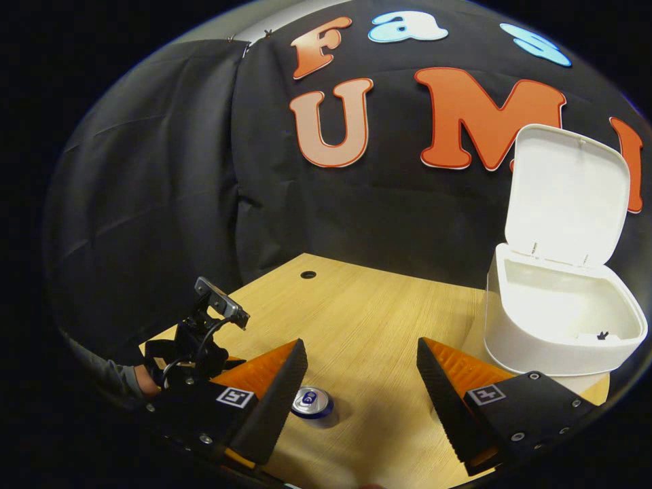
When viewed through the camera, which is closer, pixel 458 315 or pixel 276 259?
pixel 458 315

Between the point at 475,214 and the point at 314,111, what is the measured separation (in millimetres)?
557

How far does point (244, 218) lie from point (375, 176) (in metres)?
0.515

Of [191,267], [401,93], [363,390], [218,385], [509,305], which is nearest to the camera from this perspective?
[218,385]

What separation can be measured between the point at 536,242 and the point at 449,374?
9.44 inches

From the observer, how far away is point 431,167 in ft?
1.424

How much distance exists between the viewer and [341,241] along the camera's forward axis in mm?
724

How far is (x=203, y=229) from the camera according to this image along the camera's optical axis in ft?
2.265

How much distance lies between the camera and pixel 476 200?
408mm

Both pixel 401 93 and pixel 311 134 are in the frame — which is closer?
pixel 401 93

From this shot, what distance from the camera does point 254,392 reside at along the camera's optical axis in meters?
0.077

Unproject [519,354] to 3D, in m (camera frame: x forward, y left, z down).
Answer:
(0.089, -0.138, 0.093)

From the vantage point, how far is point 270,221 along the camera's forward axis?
79.0 centimetres

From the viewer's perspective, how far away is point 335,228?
0.713 m

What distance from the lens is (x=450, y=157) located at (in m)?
0.391

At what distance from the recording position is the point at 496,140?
29.6cm

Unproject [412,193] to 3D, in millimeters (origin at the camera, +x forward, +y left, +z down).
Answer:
(499, -213, -146)

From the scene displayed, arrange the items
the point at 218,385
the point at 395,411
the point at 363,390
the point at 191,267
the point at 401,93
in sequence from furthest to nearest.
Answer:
the point at 191,267 > the point at 401,93 > the point at 363,390 > the point at 395,411 > the point at 218,385

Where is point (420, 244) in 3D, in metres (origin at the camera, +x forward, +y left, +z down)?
(0.558, -0.260, -0.002)

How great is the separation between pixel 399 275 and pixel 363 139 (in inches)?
18.47

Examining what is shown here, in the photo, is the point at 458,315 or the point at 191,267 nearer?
the point at 458,315

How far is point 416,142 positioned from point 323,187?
12.89 inches

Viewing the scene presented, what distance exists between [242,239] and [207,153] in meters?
0.400
